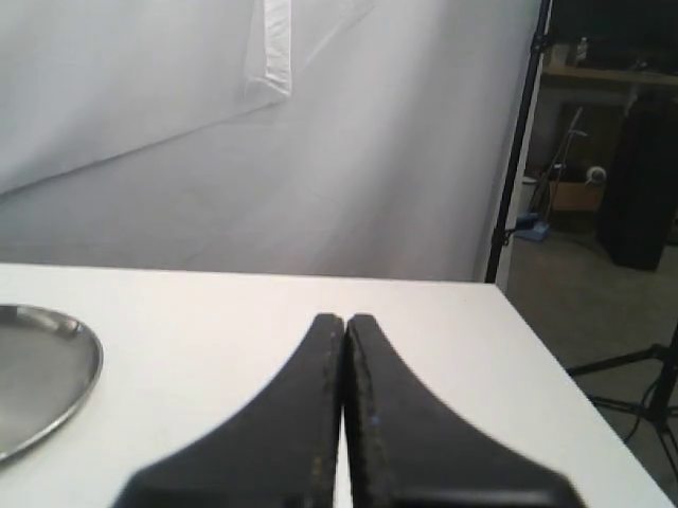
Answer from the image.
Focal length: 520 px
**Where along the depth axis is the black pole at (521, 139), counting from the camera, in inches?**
43.7

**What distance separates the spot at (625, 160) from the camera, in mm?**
3124

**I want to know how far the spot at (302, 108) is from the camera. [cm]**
109.4

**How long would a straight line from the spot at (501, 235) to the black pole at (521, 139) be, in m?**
0.213

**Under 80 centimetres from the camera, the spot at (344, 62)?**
No

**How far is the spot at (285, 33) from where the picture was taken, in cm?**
102.8

